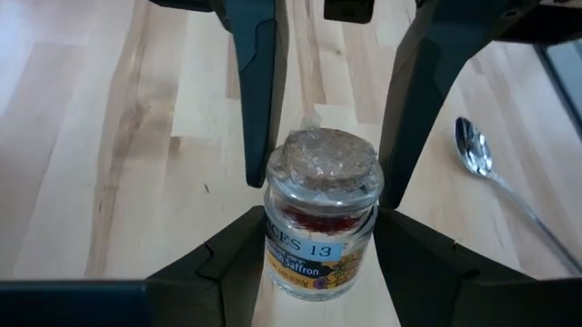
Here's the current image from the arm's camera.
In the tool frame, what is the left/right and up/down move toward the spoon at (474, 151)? Right: 16.8 centimetres, then down: 2.9 centimetres.
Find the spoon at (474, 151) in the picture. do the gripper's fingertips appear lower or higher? Lower.
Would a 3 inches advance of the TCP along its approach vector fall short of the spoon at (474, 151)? Yes.
